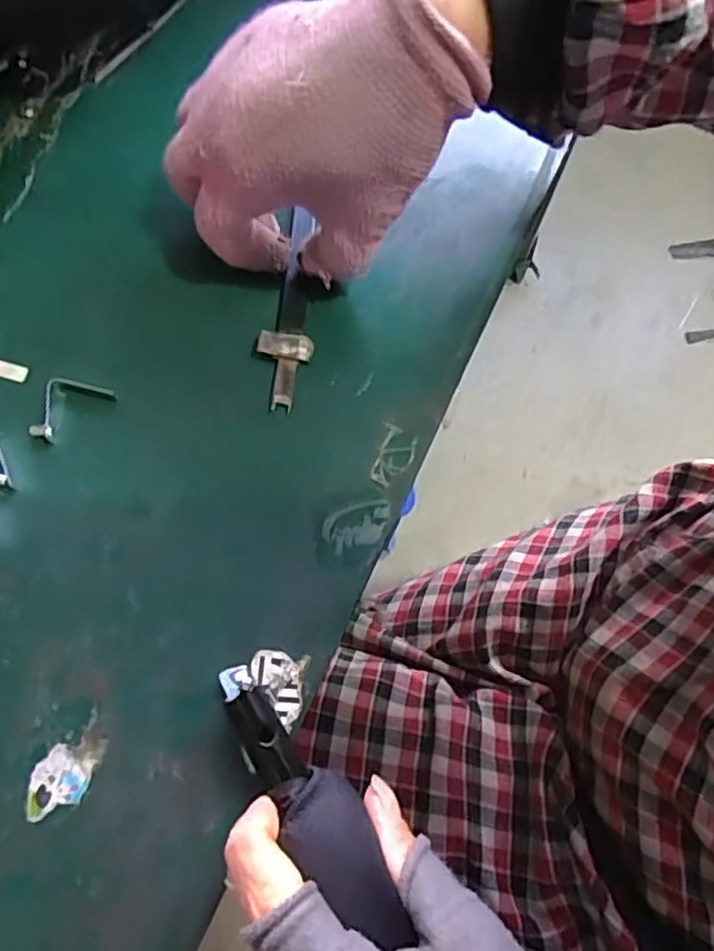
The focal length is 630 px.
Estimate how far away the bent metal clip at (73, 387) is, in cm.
28.1
